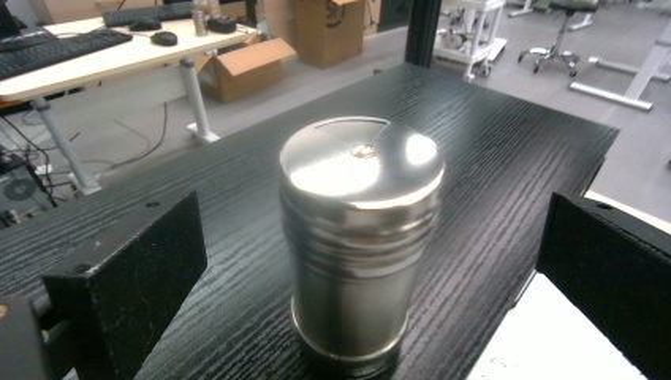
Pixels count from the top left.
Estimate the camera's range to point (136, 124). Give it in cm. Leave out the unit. 196.8
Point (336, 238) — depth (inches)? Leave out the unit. 2.9
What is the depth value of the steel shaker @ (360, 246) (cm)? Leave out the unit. 7.5
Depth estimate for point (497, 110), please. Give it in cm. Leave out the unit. 28.2
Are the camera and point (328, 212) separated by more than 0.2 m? No.
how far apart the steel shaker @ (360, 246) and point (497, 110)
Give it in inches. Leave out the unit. 10.1
